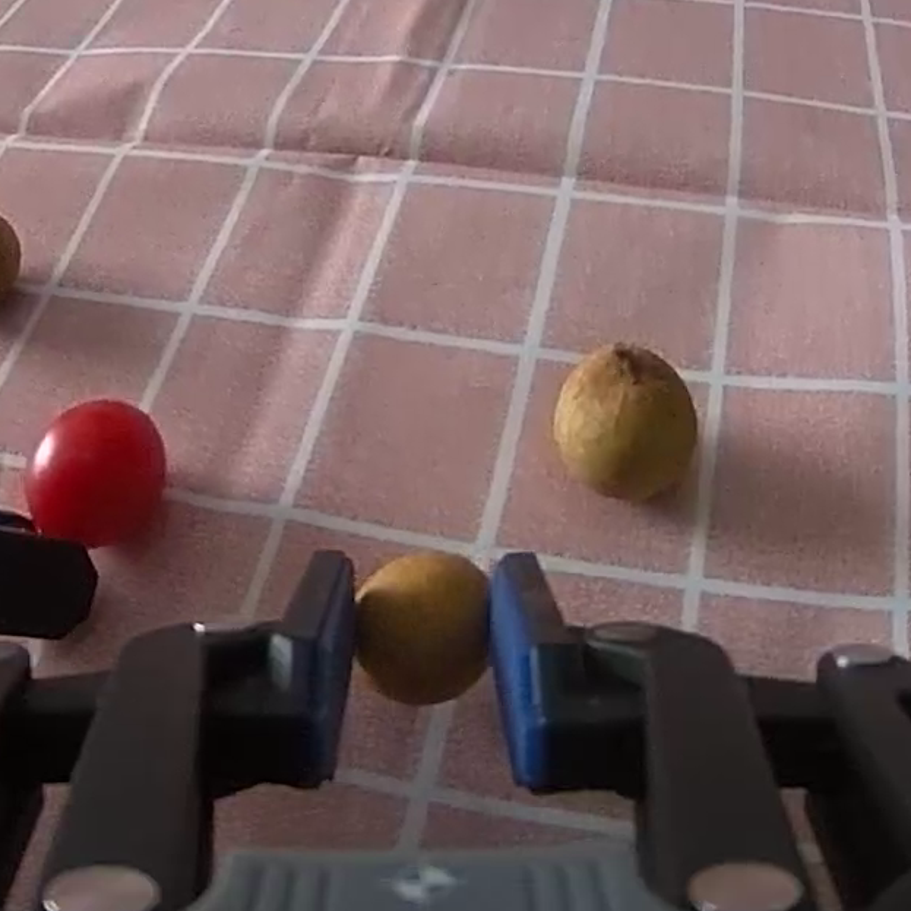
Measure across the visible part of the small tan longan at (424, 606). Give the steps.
True size ≈ 1.9 cm
Edges: (424, 552), (424, 705)
Apparent size = 705 - 552 = 153 px
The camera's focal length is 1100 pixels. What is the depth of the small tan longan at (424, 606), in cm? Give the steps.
Distance = focal length · true size / apparent size = 1100 · 1.9 / 153 = 13.7 cm
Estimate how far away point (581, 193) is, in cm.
25.4
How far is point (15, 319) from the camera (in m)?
0.247
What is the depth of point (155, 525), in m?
0.207
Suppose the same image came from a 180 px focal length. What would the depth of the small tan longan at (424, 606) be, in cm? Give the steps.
Distance = focal length · true size / apparent size = 180 · 1.9 / 153 = 2.2 cm
